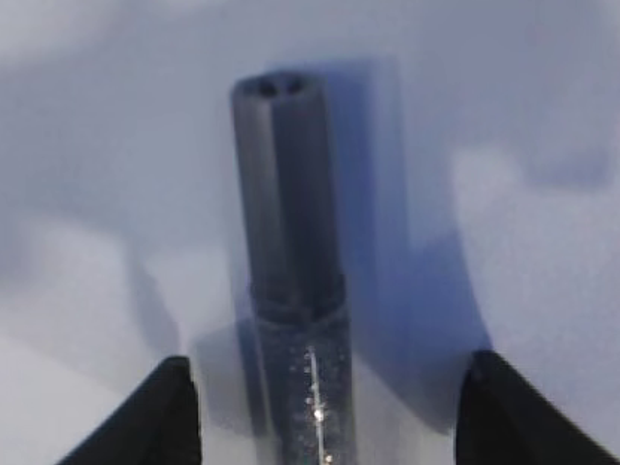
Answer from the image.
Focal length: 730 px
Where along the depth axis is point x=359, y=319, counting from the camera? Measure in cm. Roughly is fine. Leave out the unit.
12

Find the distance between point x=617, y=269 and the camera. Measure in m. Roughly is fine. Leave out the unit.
0.11

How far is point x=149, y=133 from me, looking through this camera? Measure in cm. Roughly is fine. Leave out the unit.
10

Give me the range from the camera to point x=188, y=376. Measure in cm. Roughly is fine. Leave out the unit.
11

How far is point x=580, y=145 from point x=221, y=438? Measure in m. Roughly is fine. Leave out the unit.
0.08

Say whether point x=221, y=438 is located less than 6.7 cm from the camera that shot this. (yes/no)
no

